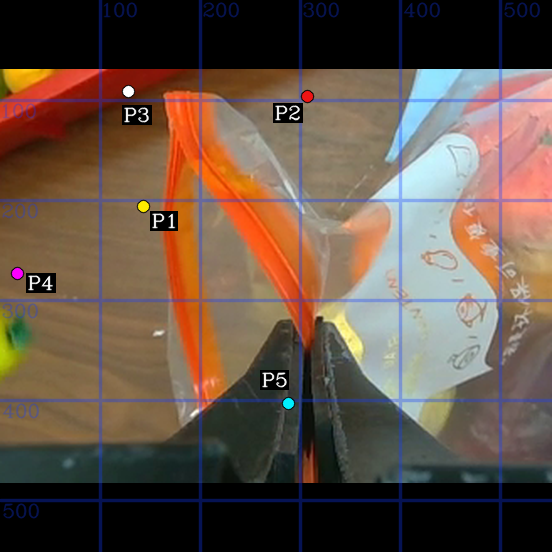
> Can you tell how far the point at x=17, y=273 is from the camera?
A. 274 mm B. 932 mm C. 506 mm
C.
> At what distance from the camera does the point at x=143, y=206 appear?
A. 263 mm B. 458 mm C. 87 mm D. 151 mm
B.
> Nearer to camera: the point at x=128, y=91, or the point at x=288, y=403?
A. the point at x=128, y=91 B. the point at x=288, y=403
B.
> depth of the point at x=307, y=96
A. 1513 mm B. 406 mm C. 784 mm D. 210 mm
B.
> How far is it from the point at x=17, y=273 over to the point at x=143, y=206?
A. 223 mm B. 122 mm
B.
